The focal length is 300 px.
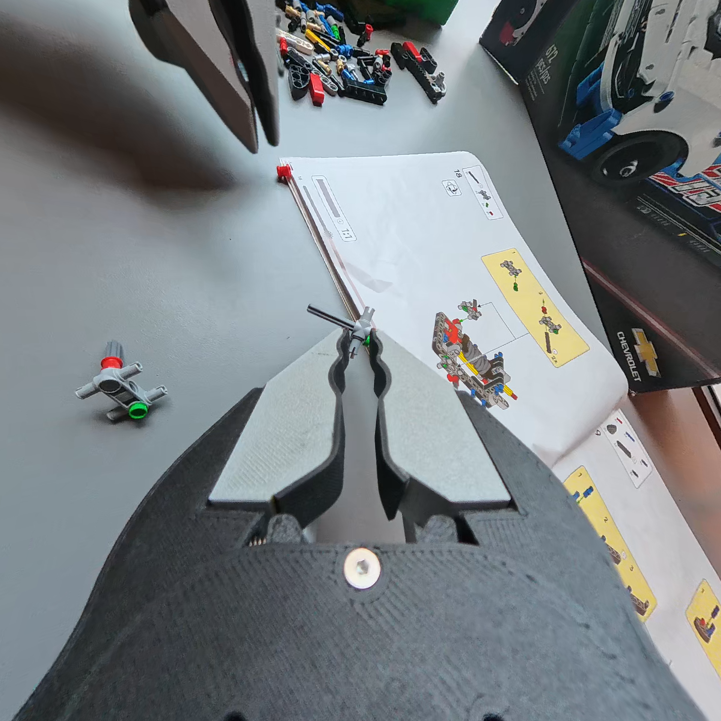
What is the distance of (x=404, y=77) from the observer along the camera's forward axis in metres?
0.288

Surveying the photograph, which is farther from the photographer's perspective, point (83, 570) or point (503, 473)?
point (83, 570)

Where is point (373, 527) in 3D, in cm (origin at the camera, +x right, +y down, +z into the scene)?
(0.7, 8.9, 16.1)

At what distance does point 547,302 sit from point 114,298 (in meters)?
0.301

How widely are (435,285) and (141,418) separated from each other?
19.4 cm

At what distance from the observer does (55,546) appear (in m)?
0.117

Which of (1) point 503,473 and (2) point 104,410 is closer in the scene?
(1) point 503,473

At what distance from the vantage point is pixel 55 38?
17.7 centimetres

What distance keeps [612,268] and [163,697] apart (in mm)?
377

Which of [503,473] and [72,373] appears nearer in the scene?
[503,473]

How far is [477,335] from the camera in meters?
0.219

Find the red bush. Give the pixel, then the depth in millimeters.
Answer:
(283, 171), 200 millimeters

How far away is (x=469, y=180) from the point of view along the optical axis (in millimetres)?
277

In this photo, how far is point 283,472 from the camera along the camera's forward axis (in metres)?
0.070

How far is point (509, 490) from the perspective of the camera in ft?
0.218

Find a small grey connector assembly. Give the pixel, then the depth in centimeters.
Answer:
(362, 323), 14.3 centimeters

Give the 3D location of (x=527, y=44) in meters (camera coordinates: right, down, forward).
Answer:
(0.187, -0.355, 0.339)

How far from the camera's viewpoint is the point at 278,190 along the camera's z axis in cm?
20.2

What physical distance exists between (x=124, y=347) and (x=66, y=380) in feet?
0.083
